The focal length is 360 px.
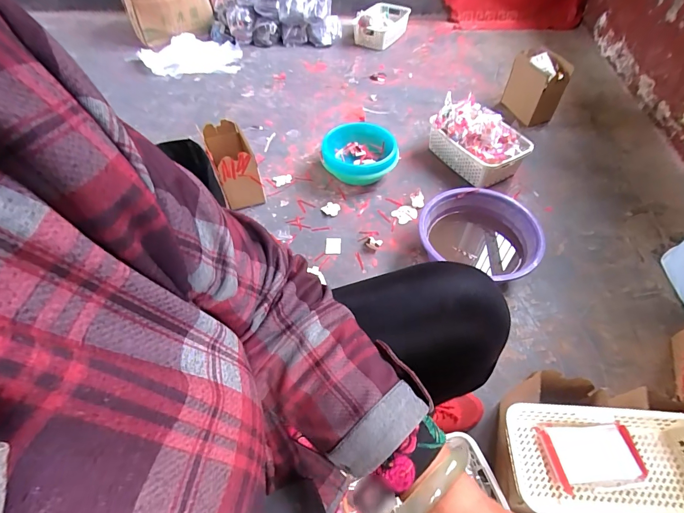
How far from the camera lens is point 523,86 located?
126.0 cm

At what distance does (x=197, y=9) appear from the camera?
2137 mm

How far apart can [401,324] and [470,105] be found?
976 millimetres

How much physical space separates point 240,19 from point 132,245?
7.096 ft

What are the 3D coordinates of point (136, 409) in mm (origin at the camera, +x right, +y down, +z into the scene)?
(-84, 63, 148)

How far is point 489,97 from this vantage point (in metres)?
1.400

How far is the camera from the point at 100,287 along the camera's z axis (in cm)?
15.5

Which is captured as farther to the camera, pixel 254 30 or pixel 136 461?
pixel 254 30

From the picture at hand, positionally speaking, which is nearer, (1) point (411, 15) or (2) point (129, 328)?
(2) point (129, 328)

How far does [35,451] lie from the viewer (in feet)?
0.400

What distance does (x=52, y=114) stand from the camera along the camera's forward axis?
0.142 meters

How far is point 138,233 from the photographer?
0.169 m

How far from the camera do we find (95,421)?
135 millimetres

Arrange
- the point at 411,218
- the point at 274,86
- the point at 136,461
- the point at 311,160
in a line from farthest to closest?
1. the point at 274,86
2. the point at 311,160
3. the point at 411,218
4. the point at 136,461

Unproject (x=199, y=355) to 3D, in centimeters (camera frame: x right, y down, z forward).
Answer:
(-7.9, 5.5, 19.9)

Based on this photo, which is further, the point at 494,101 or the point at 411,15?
the point at 411,15

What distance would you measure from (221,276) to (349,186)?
0.928 m

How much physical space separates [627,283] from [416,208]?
56.3 cm

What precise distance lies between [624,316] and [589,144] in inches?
27.92

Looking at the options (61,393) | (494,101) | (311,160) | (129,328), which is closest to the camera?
(61,393)

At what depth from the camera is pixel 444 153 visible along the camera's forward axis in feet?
3.768

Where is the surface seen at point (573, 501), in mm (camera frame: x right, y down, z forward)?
(309, 328, 481)

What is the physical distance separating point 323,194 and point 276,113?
1.759ft
